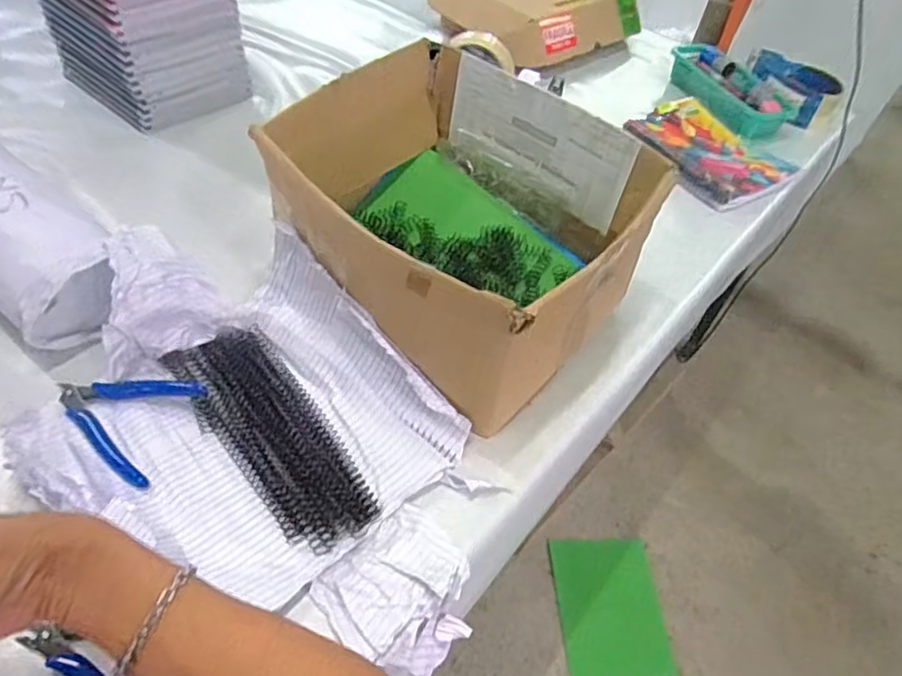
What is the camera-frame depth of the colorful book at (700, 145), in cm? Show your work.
Edge pixels: (624, 124), (797, 171)
Physical size across the view ≈ 24.5 cm
Size in pixels = sqrt((797 - 624)^2 + (171 - 124)^2) = 179 px
Focal length ≈ 620 px
Depth = focal length * physical size / size in pixels = 620 * 24.5 / 179 = 84.9 cm
